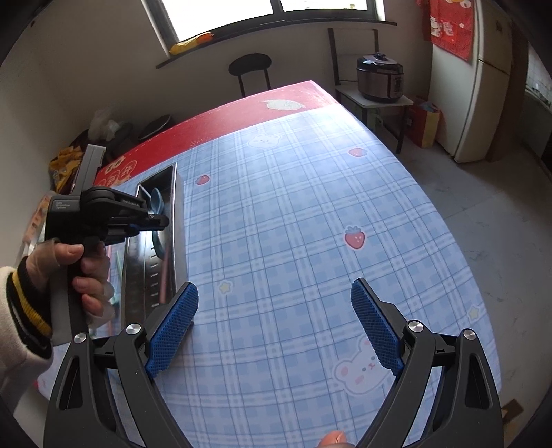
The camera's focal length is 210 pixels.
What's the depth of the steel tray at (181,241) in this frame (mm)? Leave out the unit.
272

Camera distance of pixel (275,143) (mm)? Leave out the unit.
367

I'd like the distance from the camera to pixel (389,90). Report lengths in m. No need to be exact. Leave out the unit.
0.82

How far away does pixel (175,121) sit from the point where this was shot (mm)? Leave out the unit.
1140

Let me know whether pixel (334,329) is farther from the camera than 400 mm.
no

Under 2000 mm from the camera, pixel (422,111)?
yes

